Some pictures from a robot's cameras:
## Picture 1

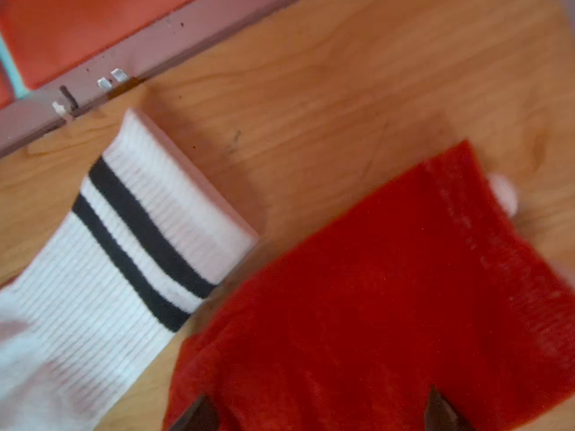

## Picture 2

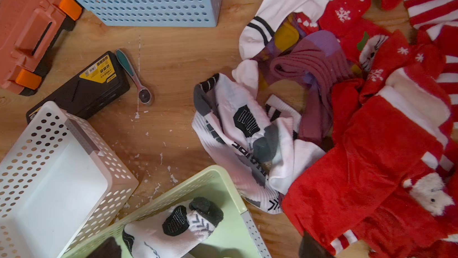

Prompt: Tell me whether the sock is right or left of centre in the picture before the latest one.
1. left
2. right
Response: 1. left

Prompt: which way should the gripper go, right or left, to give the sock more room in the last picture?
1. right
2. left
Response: 1. right

